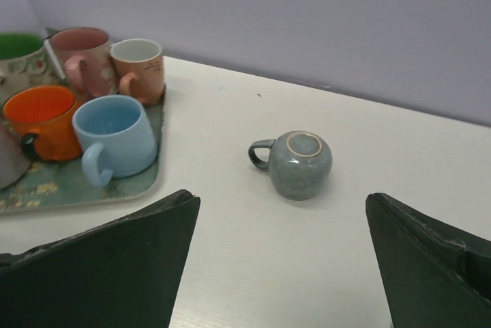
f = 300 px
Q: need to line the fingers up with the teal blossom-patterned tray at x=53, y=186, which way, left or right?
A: left
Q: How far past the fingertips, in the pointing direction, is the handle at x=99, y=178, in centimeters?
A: 15.3 cm
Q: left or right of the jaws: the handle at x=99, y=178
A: left
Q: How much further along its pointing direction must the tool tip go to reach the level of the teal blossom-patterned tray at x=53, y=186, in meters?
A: 0.163 m
